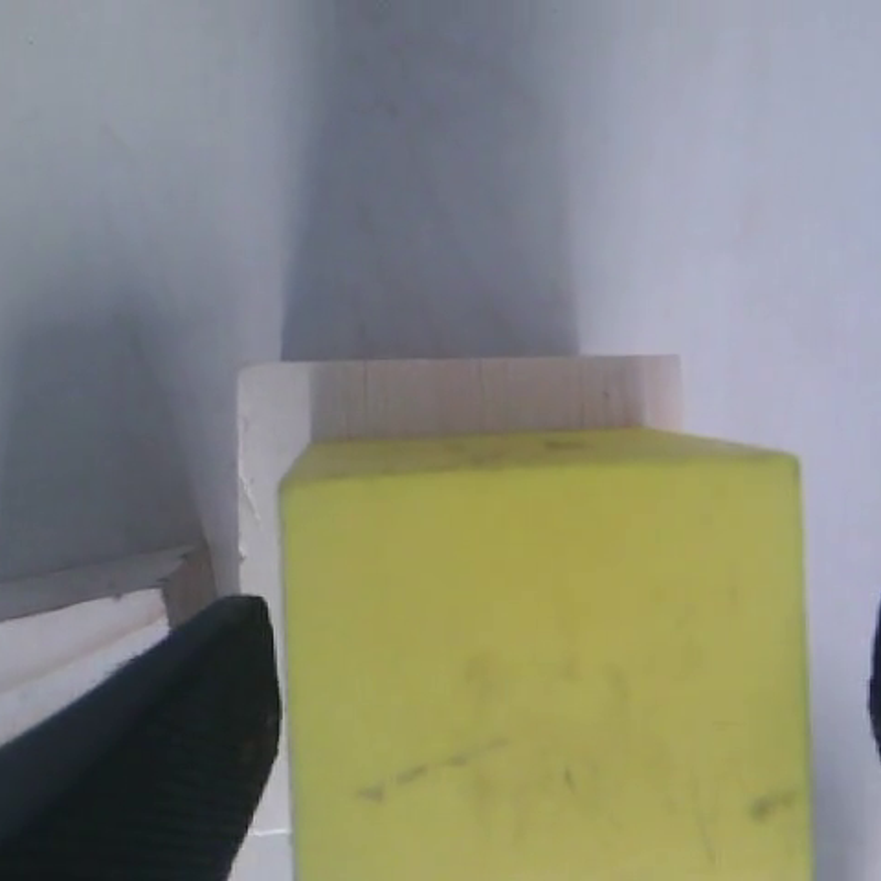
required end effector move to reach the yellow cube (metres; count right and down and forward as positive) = (-0.004, -0.015, -0.015)
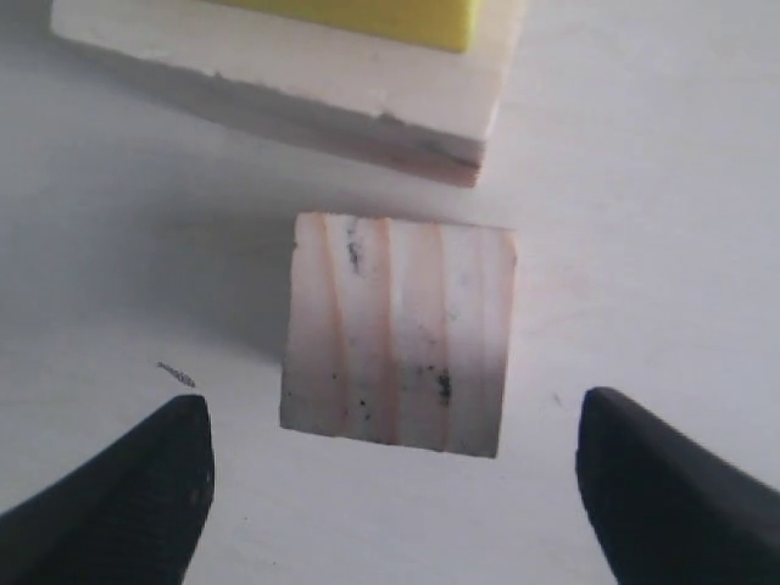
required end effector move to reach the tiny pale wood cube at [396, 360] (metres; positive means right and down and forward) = (+0.001, -0.009, +0.016)
